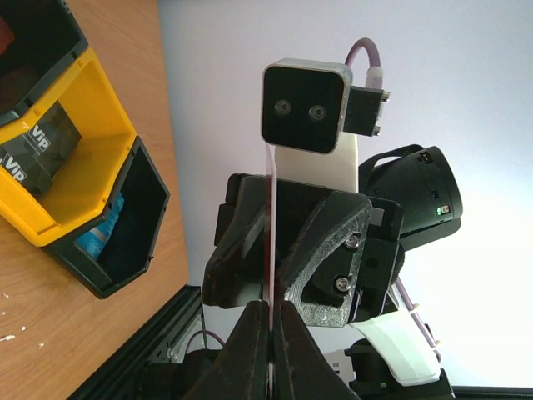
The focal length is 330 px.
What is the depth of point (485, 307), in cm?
73.3
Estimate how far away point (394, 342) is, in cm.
34.7
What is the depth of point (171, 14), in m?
0.772
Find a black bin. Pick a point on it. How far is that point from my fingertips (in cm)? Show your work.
Where the fingertips would meet: at (268, 320), depth ~ 9.5 cm
Black bin: at (125, 258), depth ~ 44.4 cm
Ahead = object depth - fingertip depth = 44.4 - 9.5 = 34.9 cm
Right of the fingertips ~ -19.1 cm
Down from the fingertips ~ 4.4 cm
Total distance = sqrt(ahead**2 + right**2 + down**2) = sqrt(34.9**2 + (-19.1)**2 + 4.4**2) = 40.0 cm
